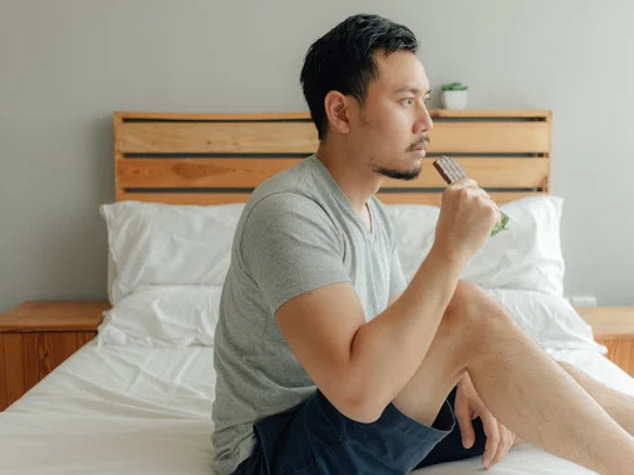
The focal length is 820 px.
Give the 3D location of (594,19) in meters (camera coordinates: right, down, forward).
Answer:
(1.03, -0.81, 3.05)

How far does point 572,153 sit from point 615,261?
0.45 metres

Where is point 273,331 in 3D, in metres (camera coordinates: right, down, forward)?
(-0.08, 0.17, 1.44)

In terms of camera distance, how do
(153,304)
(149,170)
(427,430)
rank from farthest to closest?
(149,170) → (153,304) → (427,430)

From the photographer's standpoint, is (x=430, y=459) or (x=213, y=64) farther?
(x=213, y=64)

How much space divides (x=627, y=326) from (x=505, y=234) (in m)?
0.52

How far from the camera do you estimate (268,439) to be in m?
1.42

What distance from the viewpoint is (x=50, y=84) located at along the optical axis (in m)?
3.13

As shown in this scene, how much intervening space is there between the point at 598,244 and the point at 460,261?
2.01 metres

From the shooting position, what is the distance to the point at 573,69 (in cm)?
308

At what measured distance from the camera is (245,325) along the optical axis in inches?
57.6

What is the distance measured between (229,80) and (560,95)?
1.25 meters

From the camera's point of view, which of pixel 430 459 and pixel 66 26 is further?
pixel 66 26

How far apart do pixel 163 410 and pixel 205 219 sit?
1048mm

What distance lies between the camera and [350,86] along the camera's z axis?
151cm

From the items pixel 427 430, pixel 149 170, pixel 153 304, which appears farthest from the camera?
pixel 149 170

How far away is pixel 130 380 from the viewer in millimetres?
2153

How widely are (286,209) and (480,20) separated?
78.3 inches

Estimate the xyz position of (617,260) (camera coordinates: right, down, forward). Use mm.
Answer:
(1150, 89, 3148)

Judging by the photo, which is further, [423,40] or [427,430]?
[423,40]

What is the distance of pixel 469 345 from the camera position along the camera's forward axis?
1.39 meters

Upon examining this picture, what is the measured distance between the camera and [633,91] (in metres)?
3.07

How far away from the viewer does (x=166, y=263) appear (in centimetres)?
278
